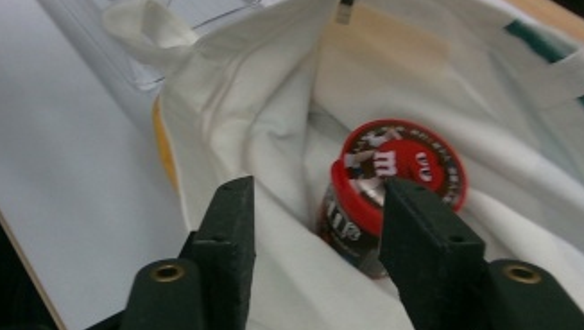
Answer this for the image: the surface at x=403, y=146 closer to the camera than the surface at x=163, y=269?
A. Yes
B. No
B
Can you tell if the surface at x=454, y=60 is closer to the camera than the surface at x=47, y=26?
A. Yes
B. No
A
how far between the surface at x=317, y=214 and the surface at x=47, y=26
A. 608 mm
B. 1322 mm
C. 280 mm
D. 2872 mm
C
Nearer to camera: the surface at x=405, y=176, or the surface at x=20, y=36?
A. the surface at x=20, y=36
B. the surface at x=405, y=176
B
Measure the straight-line distance from the surface at x=163, y=269 to the surface at x=405, y=176.
A. 16 mm
B. 142 mm
C. 33 mm
D. 69 mm
B
how far away is the surface at x=454, y=60 from the surface at x=403, y=146
A. 89 mm
B. 59 mm
A
